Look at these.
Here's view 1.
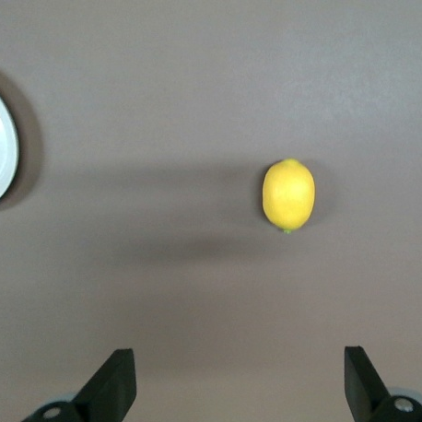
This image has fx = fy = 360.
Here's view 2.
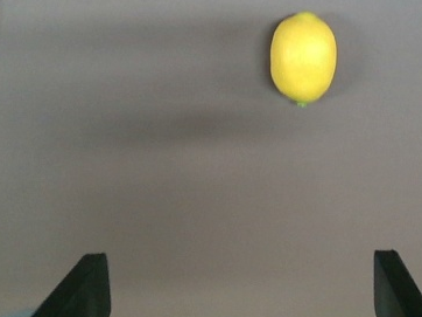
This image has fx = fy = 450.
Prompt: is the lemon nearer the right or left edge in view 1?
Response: Right.

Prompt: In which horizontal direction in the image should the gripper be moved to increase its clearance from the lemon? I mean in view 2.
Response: Left.

